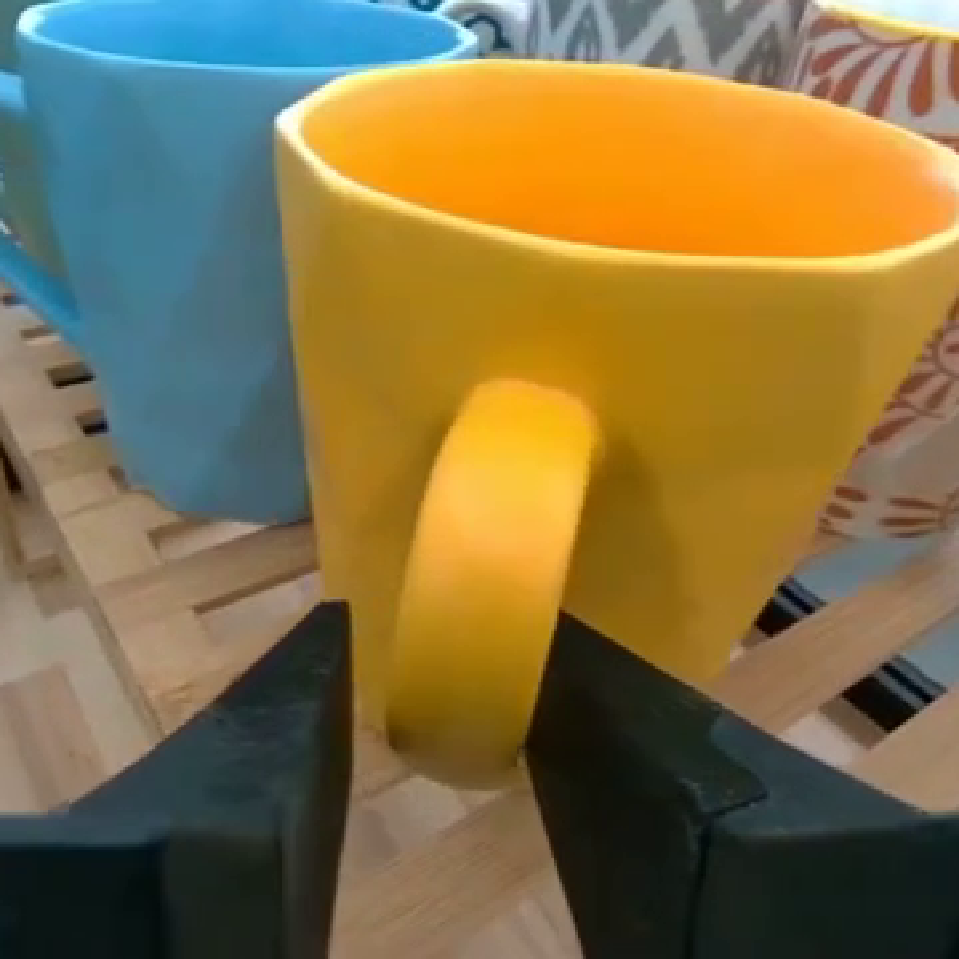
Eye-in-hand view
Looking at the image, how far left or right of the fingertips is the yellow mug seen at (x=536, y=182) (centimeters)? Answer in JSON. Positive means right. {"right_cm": 1.8}
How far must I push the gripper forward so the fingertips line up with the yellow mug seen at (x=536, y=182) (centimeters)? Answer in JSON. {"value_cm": 5.9}
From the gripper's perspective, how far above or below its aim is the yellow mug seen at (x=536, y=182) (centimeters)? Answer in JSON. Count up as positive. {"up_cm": 5.2}
